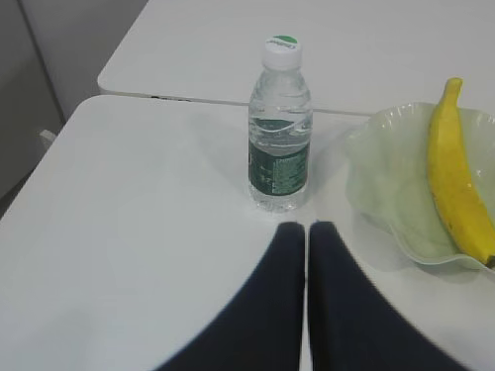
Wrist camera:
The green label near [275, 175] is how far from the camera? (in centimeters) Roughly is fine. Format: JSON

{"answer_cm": 44}

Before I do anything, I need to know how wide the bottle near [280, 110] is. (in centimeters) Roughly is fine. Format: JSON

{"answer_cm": 5}

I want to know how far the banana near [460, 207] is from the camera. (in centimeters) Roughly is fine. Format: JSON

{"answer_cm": 45}

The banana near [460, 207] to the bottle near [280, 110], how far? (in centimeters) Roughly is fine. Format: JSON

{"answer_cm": 19}

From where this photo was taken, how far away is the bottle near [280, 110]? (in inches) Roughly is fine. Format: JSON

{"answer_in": 16}

